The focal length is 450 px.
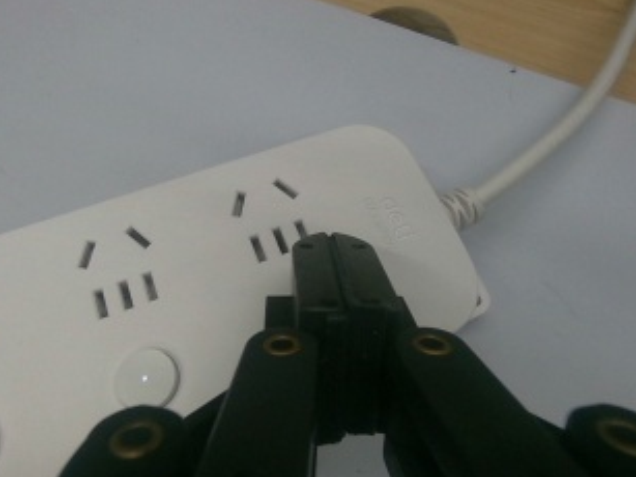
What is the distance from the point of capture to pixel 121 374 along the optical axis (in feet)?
0.347

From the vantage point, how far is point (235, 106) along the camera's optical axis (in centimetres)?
17.9

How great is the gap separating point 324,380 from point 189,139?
0.409 ft

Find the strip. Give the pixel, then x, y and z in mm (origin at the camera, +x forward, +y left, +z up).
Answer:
(46,295), at (113, 72, -15)

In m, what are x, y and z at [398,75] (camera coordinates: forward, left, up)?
(0.193, -0.034, 0.069)

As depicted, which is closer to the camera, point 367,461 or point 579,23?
point 367,461

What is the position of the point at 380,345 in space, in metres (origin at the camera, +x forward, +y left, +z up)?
(0.075, -0.010, -0.018)

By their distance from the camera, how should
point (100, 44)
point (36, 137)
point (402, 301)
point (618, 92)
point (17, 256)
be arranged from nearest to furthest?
point (402, 301)
point (17, 256)
point (36, 137)
point (100, 44)
point (618, 92)

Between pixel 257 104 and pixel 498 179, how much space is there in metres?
0.094

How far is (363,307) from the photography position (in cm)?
7.4

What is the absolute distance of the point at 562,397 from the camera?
14.6cm

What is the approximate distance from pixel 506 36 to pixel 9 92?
0.738 feet

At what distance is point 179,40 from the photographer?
0.190 metres

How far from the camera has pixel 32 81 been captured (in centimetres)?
17.4

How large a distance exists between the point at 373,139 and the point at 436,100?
63 millimetres

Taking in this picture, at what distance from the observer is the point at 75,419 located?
0.333 feet

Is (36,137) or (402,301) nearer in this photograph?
(402,301)

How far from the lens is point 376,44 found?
0.655 feet
